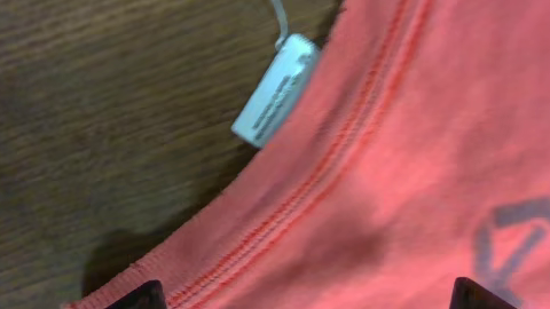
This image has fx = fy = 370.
Find the depth of the spot at [453, 10]. Tell me briefly.
Depth: 108 millimeters.

what is distance of the spot at [325, 211] to the camera
Tell me briefly.
Maybe 117 millimeters.

From where this photo was taken, how far away is the spot at [146, 17]? Tell me briefly.
The camera is 113 millimeters from the spot at [146, 17].

Find the distance between the spot at [450, 181] and the camera. Tell me briefly.
Roughly 114 millimeters.

